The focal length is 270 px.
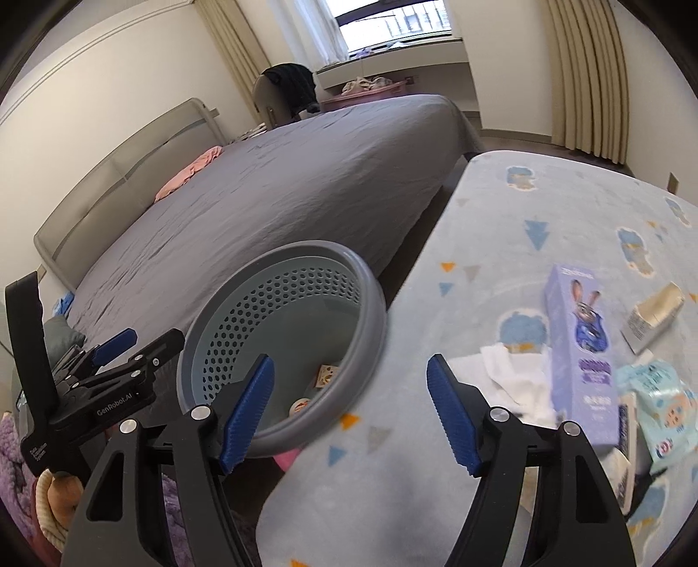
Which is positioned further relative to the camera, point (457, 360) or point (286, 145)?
point (286, 145)

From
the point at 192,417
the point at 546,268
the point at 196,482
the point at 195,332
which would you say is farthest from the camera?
the point at 195,332

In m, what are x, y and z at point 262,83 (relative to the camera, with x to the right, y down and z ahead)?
(-0.615, -1.488, 1.340)

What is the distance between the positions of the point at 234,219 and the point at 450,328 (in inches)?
17.68

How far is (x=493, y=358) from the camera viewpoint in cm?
18.0

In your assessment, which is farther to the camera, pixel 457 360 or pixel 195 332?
pixel 195 332

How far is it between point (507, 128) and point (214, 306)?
2.00m

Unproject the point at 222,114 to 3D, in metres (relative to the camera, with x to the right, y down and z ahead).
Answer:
(-1.294, -1.845, 1.996)

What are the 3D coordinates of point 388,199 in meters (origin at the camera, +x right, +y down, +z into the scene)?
(0.091, -0.238, 0.613)

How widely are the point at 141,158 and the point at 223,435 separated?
2447 millimetres

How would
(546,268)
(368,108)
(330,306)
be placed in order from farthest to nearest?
(368,108), (330,306), (546,268)

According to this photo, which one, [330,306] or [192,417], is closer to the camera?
[192,417]

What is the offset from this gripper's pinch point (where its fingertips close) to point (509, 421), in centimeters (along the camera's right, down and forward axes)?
(4.8, 0.2, -6.3)

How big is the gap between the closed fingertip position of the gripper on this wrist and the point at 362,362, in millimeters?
79

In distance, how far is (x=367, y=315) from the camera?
0.742ft

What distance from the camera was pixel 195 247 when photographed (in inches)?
18.67

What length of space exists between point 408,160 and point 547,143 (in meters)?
1.48

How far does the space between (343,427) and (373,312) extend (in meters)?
0.10

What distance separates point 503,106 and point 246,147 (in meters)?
1.67

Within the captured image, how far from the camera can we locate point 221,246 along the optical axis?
430 mm

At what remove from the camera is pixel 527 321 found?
0.638 ft

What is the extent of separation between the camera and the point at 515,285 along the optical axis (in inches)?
8.71

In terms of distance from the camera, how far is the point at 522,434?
6.0 centimetres

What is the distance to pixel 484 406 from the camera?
3.06 inches

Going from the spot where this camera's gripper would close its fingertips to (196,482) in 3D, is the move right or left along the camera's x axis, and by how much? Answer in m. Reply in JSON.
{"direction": "left", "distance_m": 0.039}

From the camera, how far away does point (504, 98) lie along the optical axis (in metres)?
1.18

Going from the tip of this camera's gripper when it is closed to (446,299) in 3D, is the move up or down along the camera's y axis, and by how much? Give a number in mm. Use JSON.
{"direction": "up", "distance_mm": 35}
